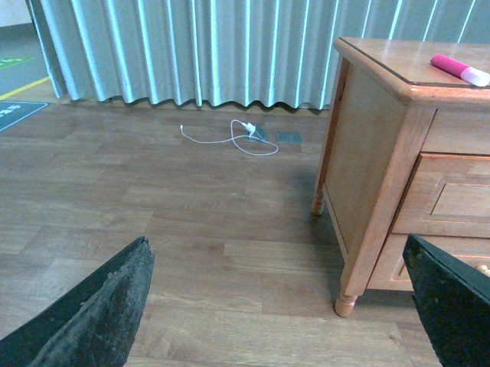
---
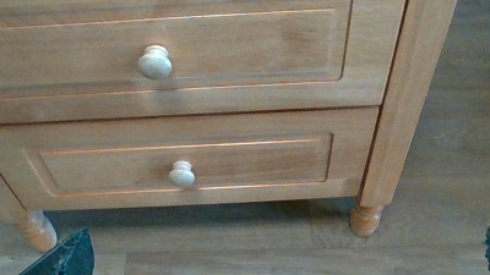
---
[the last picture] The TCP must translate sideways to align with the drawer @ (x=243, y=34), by 9 millimetres left.
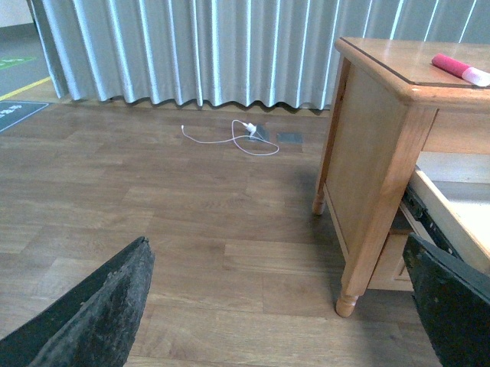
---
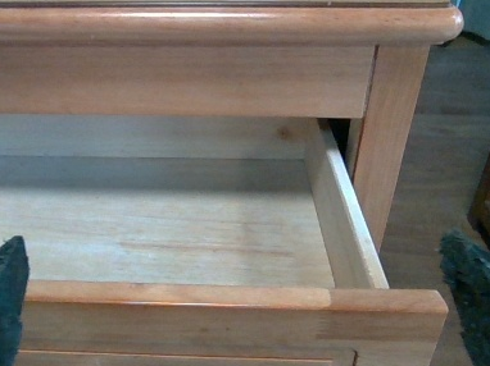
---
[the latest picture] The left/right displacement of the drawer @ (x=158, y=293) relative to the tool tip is 22 millimetres left.
